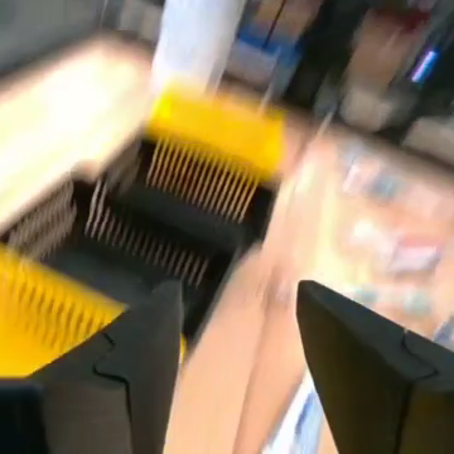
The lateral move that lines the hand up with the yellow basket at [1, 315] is 0.151 metres to the left.
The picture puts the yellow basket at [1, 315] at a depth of 0.280 metres.
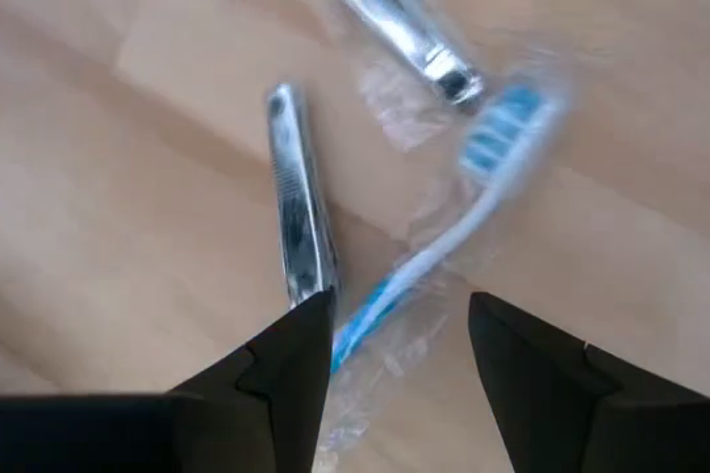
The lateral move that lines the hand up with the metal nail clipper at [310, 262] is 0.029 metres to the left.
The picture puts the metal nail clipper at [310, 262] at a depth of 0.145 metres.
